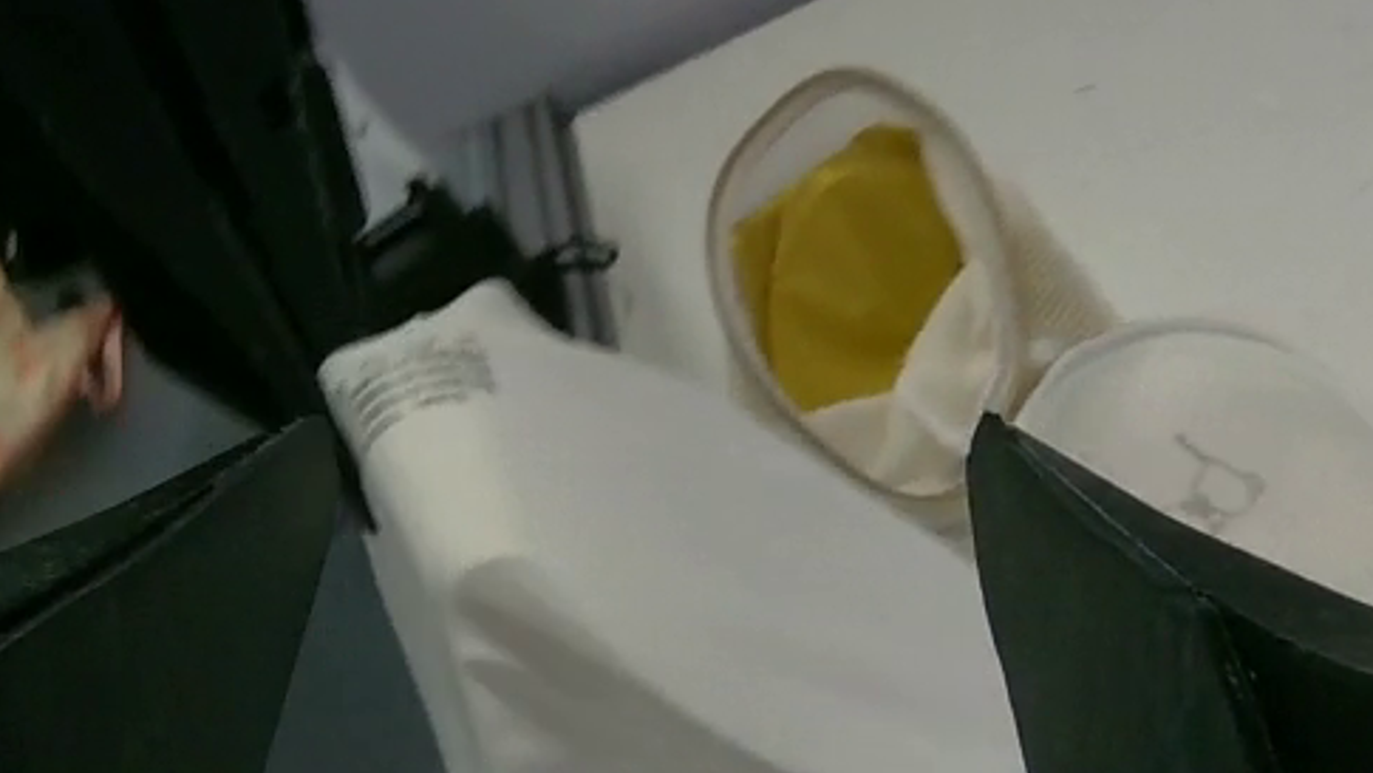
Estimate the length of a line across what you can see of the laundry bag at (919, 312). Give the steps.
Actual span ≈ 16.2 cm
Edge pixels: (722, 169), (1027, 390)
Span in pixels = √((1027 - 722)² + (390 - 169)²) = 377 px
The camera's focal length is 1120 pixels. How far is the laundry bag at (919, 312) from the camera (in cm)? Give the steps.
Depth = focal length · actual span / span in pixels = 1120 · 16.2 / 377 = 48.1 cm
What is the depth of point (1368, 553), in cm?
41.5
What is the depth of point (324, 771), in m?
0.543
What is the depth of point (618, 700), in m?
0.164
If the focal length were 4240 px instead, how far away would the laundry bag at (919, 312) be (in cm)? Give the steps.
Depth = focal length · actual span / span in pixels = 4240 · 16.2 / 377 = 182.2 cm
